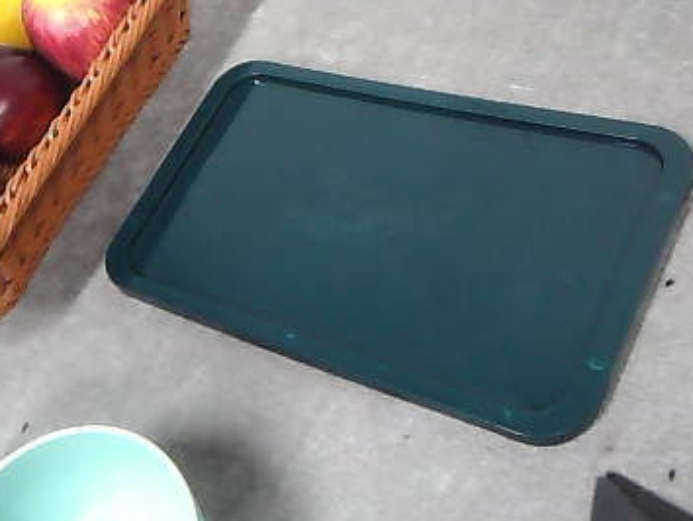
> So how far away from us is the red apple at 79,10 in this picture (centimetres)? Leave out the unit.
49.2
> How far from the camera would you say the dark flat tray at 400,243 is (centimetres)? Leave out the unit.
43.2
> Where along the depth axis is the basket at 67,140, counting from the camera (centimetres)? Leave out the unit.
45.1
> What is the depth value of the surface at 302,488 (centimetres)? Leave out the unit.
38.1
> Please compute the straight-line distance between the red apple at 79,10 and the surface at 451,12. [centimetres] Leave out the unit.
20.9
